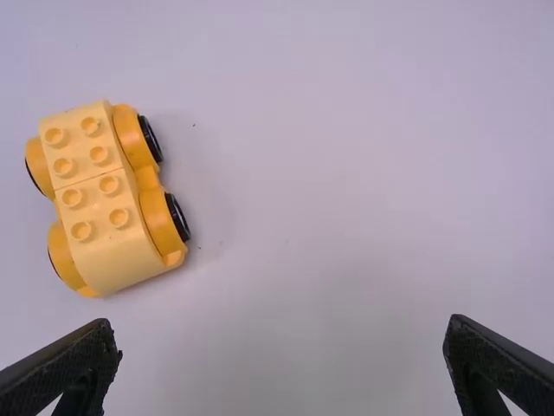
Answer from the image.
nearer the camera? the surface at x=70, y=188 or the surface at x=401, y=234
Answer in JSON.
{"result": "surface at x=70, y=188"}
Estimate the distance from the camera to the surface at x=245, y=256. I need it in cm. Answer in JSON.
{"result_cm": 18.4}
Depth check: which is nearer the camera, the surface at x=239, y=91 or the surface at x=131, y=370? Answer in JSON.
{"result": "surface at x=131, y=370"}
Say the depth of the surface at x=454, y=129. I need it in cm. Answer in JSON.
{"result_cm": 21.6}
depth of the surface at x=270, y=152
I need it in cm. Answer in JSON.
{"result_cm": 20.2}
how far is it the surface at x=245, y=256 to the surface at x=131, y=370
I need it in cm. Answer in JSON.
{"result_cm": 7.9}
